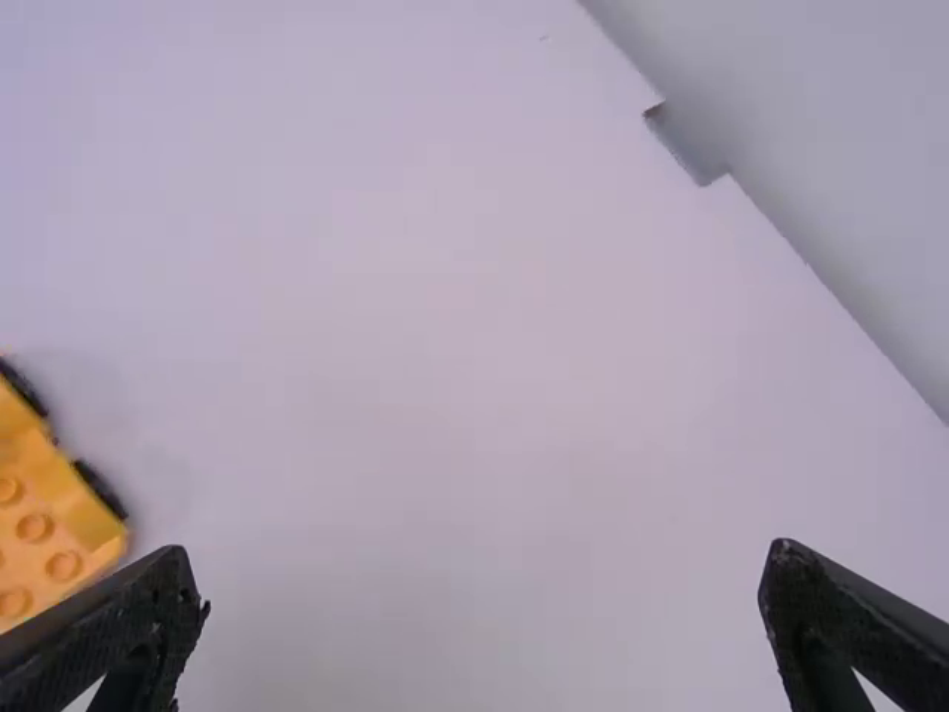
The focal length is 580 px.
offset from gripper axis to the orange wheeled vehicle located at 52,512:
left by 13.7 centimetres / down by 5.1 centimetres
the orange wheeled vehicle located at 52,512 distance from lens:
18.5 centimetres
